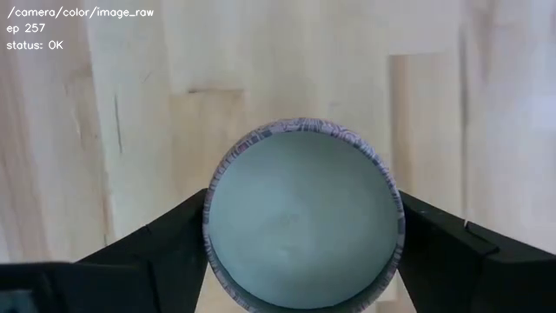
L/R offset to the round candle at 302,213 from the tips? 0.003m to the left
